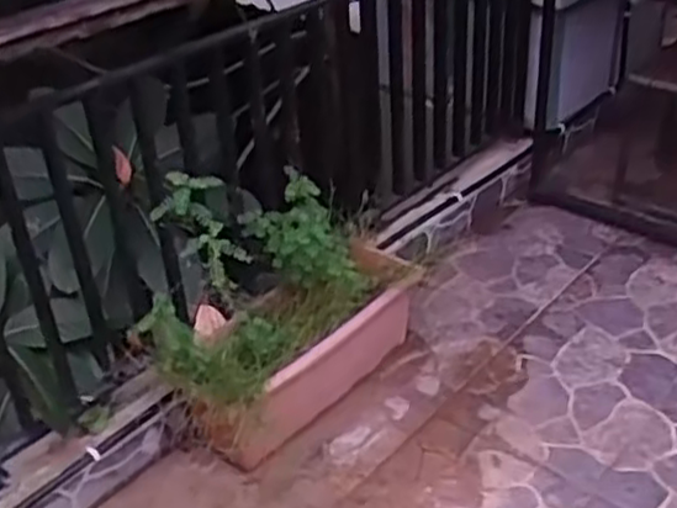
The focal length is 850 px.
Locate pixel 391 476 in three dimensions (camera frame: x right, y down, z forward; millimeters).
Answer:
(111, 467, 1786)

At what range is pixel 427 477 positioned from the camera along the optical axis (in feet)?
5.889

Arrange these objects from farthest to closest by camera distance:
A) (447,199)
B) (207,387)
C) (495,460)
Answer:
(447,199) > (495,460) > (207,387)

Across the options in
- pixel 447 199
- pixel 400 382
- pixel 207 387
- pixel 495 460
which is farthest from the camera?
pixel 447 199

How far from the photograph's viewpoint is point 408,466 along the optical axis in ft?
5.951

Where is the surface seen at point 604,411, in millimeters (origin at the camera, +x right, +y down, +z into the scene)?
(618, 365, 1952)

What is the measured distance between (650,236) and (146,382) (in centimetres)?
154.0

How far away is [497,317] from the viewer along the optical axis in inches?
86.95

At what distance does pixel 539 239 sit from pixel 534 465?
35.51 inches

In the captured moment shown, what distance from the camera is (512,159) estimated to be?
106.60 inches

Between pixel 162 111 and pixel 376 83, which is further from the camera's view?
pixel 376 83

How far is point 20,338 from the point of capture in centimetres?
184.7

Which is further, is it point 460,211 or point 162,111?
point 460,211

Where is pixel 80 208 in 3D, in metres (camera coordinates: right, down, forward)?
(-0.625, -0.109, 2.105)

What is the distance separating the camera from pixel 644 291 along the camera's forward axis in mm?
2288

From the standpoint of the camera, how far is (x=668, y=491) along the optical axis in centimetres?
171.8

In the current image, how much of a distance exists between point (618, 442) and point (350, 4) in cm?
116.1

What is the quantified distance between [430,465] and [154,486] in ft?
1.918

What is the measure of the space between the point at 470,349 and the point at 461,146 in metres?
0.766

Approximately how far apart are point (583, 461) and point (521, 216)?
41.05 inches

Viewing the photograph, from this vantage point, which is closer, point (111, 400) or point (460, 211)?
point (111, 400)

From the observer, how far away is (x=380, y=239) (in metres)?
2.298

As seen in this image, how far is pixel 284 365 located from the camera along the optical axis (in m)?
1.788
